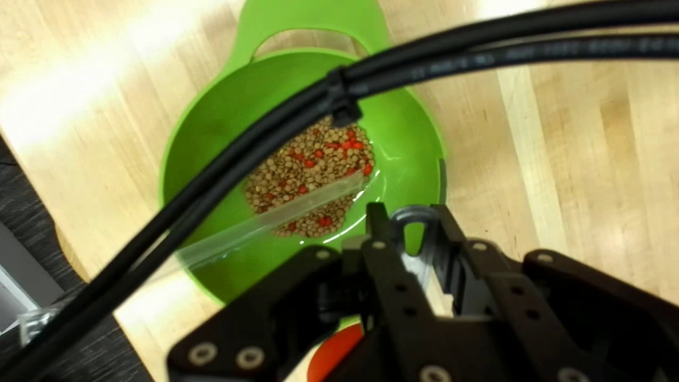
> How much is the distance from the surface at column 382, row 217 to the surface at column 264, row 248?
19.9 centimeters
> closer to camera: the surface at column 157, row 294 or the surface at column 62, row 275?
the surface at column 157, row 294
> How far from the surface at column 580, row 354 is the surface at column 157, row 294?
35.8 centimeters
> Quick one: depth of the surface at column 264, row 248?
32.9 centimeters
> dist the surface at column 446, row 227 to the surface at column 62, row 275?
169.8 centimeters
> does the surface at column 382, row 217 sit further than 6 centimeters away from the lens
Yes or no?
yes
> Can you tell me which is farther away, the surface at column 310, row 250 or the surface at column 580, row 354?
the surface at column 310, row 250
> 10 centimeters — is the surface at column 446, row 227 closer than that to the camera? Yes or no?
no
